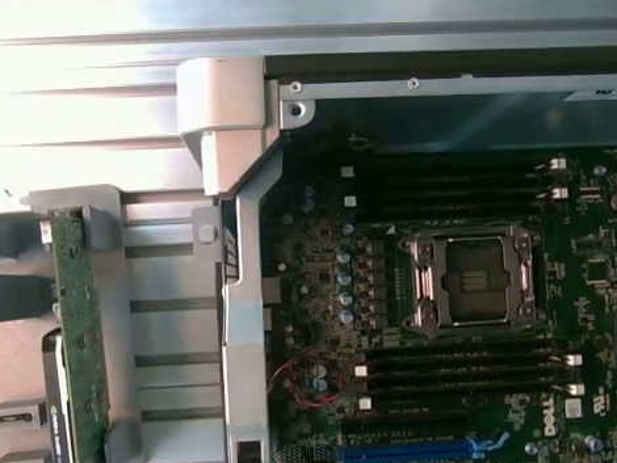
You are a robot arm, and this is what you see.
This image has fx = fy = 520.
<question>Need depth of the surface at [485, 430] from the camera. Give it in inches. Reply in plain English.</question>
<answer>Judging by eye, the surface at [485, 430] is 14.2 inches from the camera.</answer>
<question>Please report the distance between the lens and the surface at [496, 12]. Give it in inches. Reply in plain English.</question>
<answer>The estimated depth of the surface at [496, 12] from the camera is 16.3 inches.</answer>
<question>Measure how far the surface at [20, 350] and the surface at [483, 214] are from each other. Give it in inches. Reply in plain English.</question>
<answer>The direct distance between the surface at [20, 350] and the surface at [483, 214] works out to 13.5 inches.</answer>
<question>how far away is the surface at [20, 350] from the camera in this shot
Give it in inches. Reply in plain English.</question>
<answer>The surface at [20, 350] has a depth from the camera of 13.8 inches.</answer>
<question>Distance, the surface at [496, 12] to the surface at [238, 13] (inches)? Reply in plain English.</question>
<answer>The straight-line distance between the surface at [496, 12] and the surface at [238, 13] is 7.8 inches.</answer>
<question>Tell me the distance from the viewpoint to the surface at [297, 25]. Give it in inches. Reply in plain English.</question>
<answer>The distance between the lens and the surface at [297, 25] is 15.8 inches.</answer>
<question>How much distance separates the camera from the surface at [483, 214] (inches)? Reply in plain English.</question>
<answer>In this image, the depth of the surface at [483, 214] is roughly 14.7 inches.</answer>
